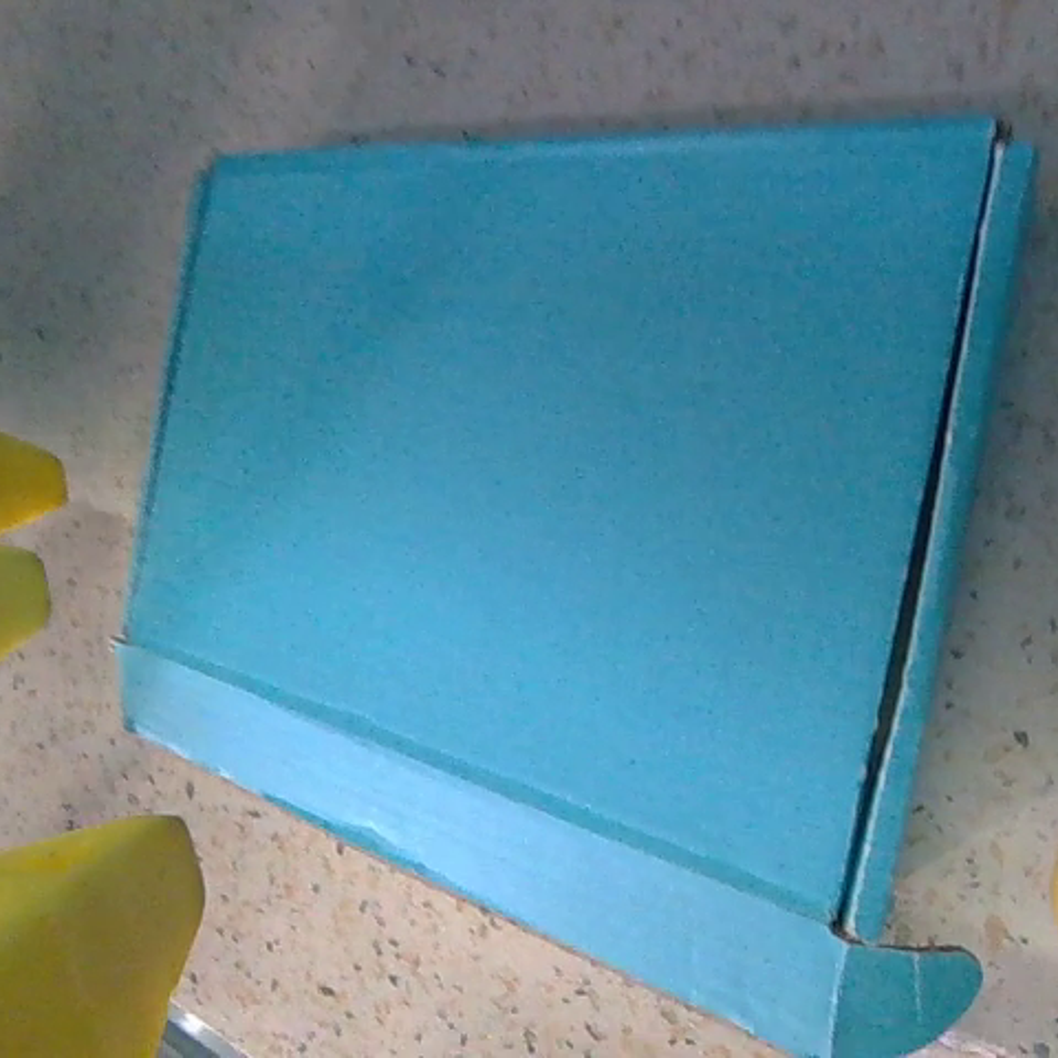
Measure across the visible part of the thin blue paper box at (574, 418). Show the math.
Physical span ≈ 15.5 cm
Endpoints: (542, 931), (593, 139)
Apparent span = √((593 − 542)² + (931 − 139)²) = 794 px
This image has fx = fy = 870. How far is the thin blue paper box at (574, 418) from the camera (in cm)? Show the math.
Depth = focal length × physical span / apparent span = 870 × 15.5 / 794 = 17.0 cm
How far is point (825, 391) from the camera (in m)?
0.143
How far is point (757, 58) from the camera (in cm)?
18.2
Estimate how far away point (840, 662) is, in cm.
13.9
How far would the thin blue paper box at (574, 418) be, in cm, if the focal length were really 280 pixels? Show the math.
Depth = focal length × physical span / apparent span = 280 × 15.5 / 794 = 5.5 cm
